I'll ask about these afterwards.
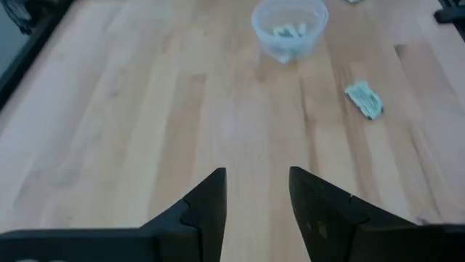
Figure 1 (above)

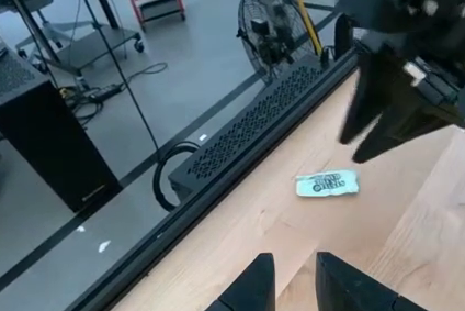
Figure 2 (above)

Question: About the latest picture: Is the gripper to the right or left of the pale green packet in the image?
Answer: left

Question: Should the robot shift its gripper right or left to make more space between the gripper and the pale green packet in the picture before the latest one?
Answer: left

